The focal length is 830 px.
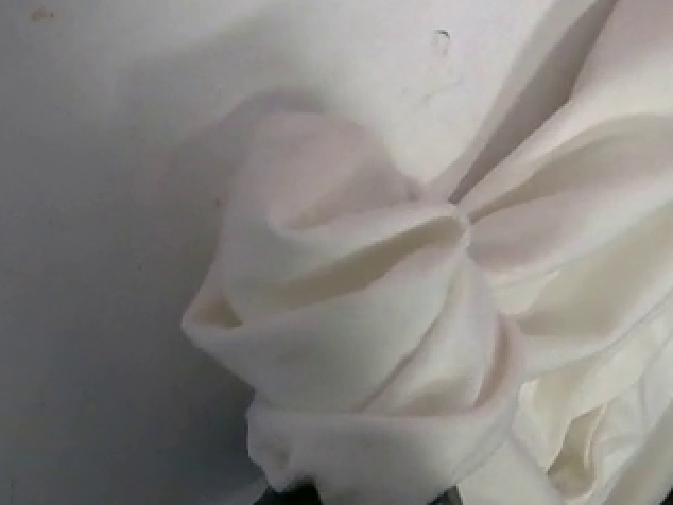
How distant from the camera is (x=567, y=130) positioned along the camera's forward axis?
0.147 metres

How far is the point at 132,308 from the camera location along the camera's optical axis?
4.58 inches

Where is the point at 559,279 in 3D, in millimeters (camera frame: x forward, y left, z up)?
(154, -42, -5)

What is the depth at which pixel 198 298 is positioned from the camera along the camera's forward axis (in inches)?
4.62

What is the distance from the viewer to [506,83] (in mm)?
149

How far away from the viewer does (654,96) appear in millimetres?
148

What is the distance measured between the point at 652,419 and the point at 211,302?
0.431 ft

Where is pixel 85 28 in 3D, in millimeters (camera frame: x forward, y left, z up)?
(102, 28, 25)

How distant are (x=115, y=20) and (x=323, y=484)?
6.3 cm

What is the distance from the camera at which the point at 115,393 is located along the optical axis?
0.119 metres

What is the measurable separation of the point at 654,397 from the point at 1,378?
0.152m

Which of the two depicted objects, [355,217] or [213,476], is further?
[213,476]

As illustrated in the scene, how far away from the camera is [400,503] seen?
103 millimetres

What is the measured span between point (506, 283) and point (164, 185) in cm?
5.9

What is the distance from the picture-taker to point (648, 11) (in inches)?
6.01

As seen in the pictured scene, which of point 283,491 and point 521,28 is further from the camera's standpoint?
point 521,28

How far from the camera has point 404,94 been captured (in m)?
0.135

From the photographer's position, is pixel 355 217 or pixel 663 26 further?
pixel 663 26

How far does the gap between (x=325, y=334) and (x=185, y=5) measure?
0.145 feet

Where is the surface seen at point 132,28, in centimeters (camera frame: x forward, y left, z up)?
(10.5, 2.4, 2.6)

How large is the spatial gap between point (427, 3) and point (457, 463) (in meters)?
0.070
